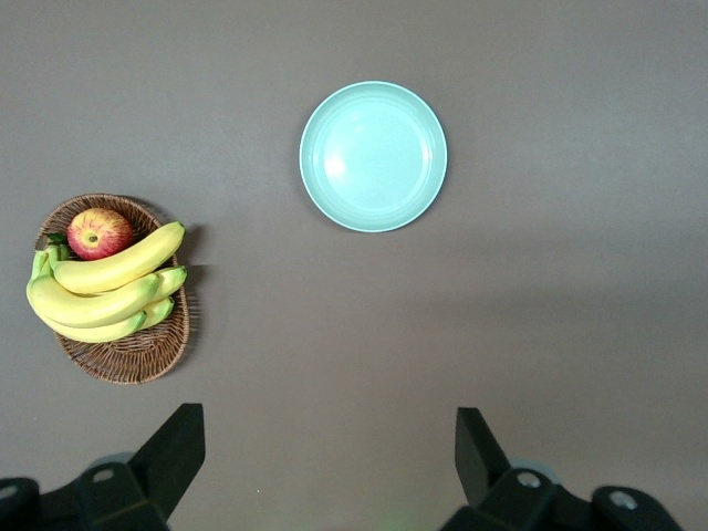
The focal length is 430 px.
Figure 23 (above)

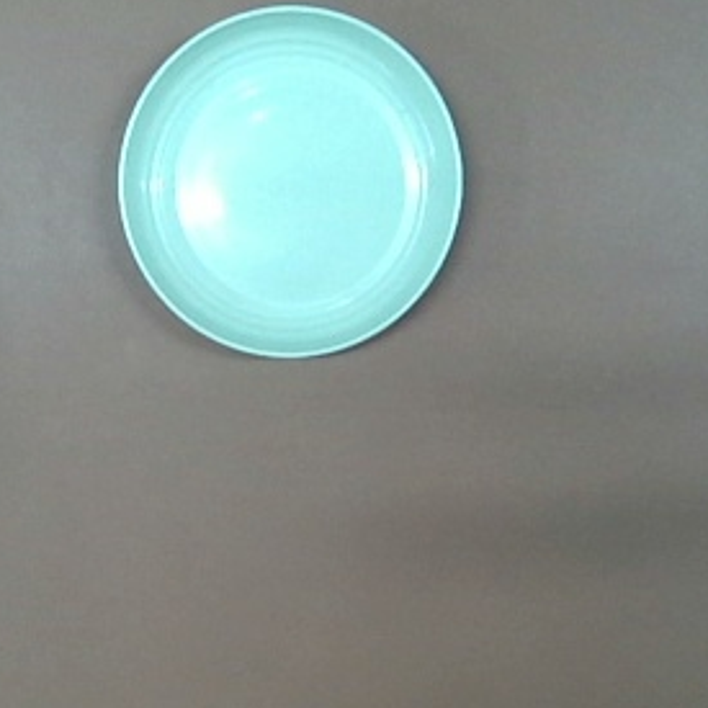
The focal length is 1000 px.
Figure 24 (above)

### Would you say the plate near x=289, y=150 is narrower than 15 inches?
Yes

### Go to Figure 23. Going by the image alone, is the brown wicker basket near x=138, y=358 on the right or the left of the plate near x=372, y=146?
Left

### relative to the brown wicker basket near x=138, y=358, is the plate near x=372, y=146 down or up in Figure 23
Up

